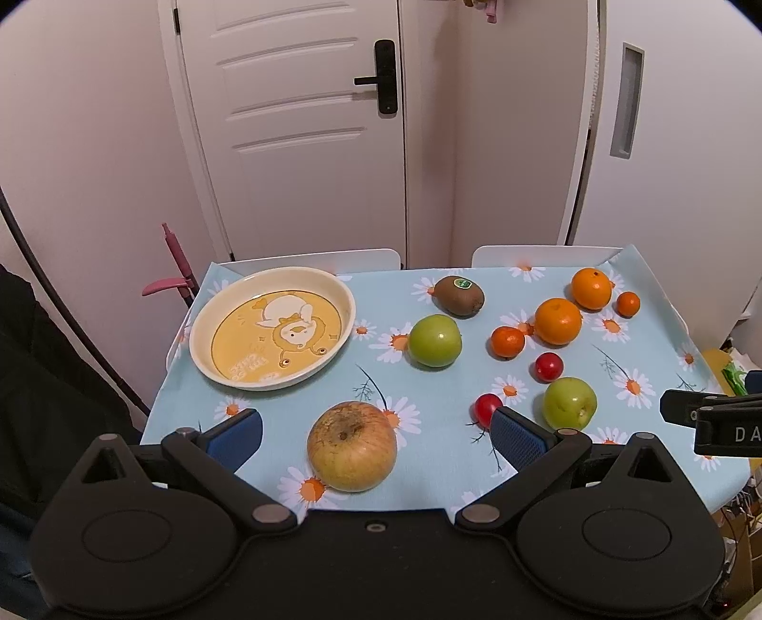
The physical width of the yellowish apple @ (351, 446) comes out to 0.070 meters.
Checking the yellowish apple @ (351, 446) against the plate @ (205, 353), the one with less depth is the yellowish apple.
